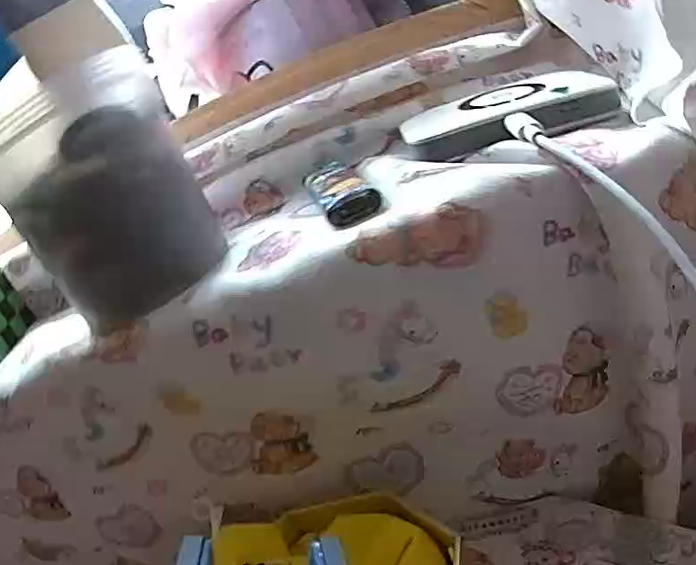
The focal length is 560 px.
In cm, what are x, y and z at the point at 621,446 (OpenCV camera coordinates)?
(13.0, 6.8, 22.6)

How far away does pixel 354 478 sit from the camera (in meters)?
0.231

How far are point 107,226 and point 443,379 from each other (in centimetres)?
14.3

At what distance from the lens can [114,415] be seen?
0.216 meters

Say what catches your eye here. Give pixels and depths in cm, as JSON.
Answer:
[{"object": "teddy-bear cloth", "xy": [356, 380], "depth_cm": 20.2}]

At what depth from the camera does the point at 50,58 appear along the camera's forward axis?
0.617ft

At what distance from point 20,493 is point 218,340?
14.9 centimetres

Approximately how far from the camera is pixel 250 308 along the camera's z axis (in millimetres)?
194

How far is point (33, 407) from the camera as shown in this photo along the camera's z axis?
212mm

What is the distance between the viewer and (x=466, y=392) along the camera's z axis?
0.206 m

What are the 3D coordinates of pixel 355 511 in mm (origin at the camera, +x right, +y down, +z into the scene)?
(5, 94, 215)

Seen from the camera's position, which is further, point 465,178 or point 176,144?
point 176,144

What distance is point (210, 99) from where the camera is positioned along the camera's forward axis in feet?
1.174

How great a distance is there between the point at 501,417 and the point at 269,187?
0.162m

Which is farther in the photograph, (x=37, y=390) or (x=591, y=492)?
(x=591, y=492)

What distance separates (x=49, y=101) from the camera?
18.0 centimetres

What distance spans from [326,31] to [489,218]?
231mm

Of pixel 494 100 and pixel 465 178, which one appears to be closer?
pixel 465 178
